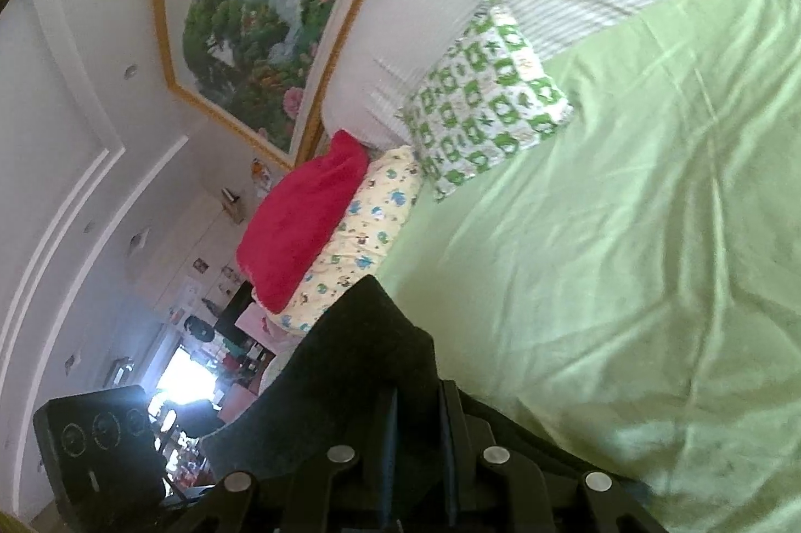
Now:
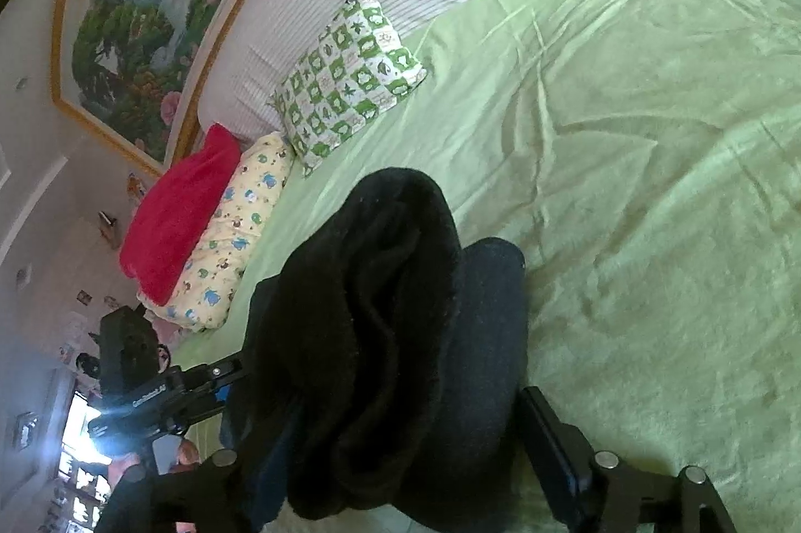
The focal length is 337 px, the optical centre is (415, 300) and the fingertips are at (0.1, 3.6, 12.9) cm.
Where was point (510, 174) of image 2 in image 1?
[668, 330]
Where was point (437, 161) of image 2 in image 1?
[587, 257]
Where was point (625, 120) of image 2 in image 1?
out of view
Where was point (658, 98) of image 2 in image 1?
out of view
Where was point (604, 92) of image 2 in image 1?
[795, 250]
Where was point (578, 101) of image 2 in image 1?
[762, 248]
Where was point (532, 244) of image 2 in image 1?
[664, 466]
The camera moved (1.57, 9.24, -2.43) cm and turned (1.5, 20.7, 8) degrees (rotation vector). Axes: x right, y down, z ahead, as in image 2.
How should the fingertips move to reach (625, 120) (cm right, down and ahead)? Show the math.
Same point in image 1: out of view, so can't triangulate
Depth by eye ≈ 14.1 cm
Right of the camera ≈ 11.7 cm
Down from the camera ≈ -10.1 cm
From the fingertips = (right, down, depth) - fingertips = (11.7, -10.1, 14.1) - (0.1, 3.6, 12.9) = (11.6, -13.7, 1.2) cm
Between the fingers? no
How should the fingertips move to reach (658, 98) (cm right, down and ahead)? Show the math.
Same point in image 1: out of view, so can't triangulate
Depth by eye ≈ 12.6 cm
Right of the camera ≈ 13.7 cm
Down from the camera ≈ -11.4 cm
From the fingertips = (right, down, depth) - fingertips = (13.7, -11.4, 12.6) - (0.1, 3.6, 12.9) = (13.6, -15.0, -0.3) cm
Between the fingers? no
